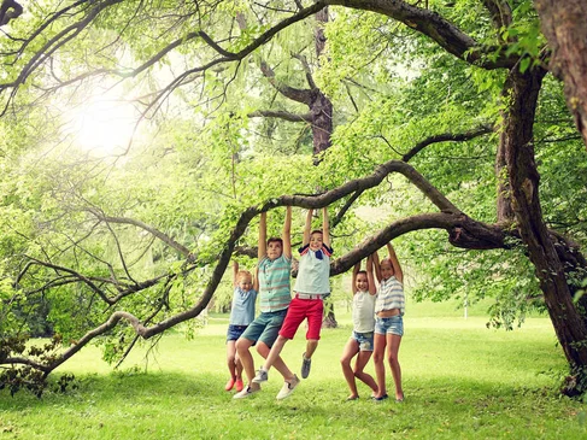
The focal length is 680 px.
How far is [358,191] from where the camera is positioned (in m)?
8.40

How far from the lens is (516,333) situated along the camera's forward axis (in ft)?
71.9

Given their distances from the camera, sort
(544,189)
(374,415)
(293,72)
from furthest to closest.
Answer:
(293,72), (544,189), (374,415)

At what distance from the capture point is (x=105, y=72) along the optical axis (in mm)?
7026

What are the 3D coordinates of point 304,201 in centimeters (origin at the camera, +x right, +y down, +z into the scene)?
(11, -19, 714)

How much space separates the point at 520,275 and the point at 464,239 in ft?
3.99

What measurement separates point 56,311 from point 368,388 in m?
5.77

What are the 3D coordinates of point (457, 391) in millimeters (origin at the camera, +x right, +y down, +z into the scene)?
(2441, 2550, 10121)

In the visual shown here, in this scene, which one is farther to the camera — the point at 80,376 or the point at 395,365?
the point at 80,376

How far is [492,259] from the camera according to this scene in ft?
35.2

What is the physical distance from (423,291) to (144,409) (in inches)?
269

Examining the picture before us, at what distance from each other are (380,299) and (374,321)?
0.42 meters

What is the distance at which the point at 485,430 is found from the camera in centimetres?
707

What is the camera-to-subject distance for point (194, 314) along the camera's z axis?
348 inches

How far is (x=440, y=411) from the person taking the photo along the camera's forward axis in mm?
8297

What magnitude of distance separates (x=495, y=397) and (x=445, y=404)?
105cm

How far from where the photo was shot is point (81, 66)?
8.68m

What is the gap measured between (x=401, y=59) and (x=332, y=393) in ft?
23.3

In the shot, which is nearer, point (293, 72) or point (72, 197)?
point (72, 197)

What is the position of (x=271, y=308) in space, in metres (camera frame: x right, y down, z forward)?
(-0.26, 1.06, 8.11)

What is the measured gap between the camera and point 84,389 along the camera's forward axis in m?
11.3

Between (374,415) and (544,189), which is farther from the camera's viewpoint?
(544,189)

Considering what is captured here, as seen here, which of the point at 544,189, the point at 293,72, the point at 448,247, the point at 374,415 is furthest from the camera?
the point at 293,72
